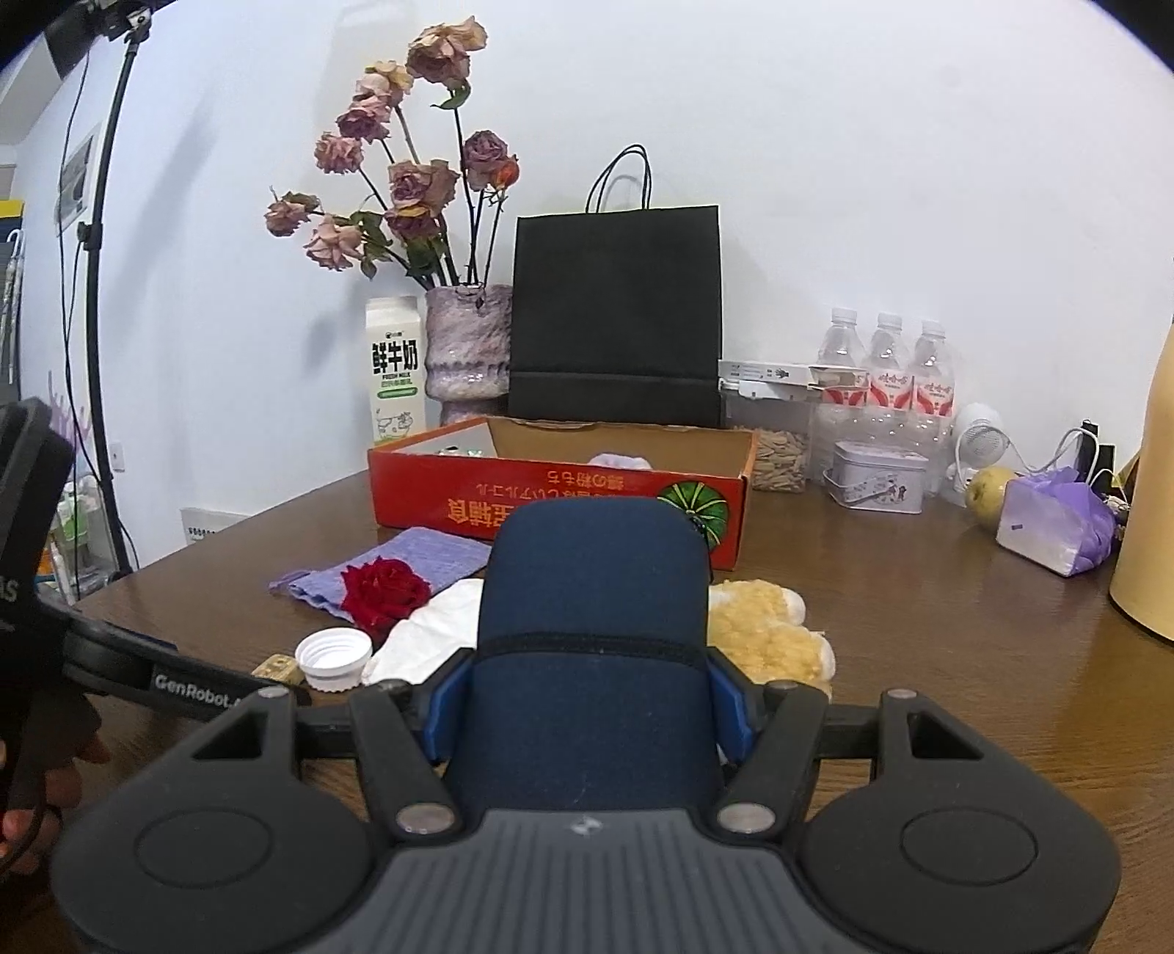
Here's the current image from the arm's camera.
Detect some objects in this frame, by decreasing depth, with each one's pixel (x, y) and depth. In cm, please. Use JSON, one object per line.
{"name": "stone flower vase", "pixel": [467, 354], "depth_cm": 64.6}
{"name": "white milk carton", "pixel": [395, 365], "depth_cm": 64.2}
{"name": "clear plastic bottle", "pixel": [836, 419], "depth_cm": 61.0}
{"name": "clear plastic bottle", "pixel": [888, 359], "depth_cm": 60.1}
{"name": "black paper bag", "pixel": [617, 315], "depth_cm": 59.5}
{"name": "clear plastic bottle", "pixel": [932, 412], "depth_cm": 57.1}
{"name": "white plastic lid", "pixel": [852, 452], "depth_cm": 54.6}
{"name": "red rose flower", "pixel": [508, 174], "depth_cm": 46.9}
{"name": "red cardboard box", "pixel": [465, 478], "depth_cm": 43.7}
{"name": "purple cloth", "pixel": [442, 559], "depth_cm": 39.9}
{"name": "red rose flower", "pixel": [380, 593], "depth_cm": 28.7}
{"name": "white cloth", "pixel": [419, 644], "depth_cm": 27.0}
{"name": "white plastic lid", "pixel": [332, 659], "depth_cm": 24.7}
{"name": "tan plush toy", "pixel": [757, 624], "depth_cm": 19.2}

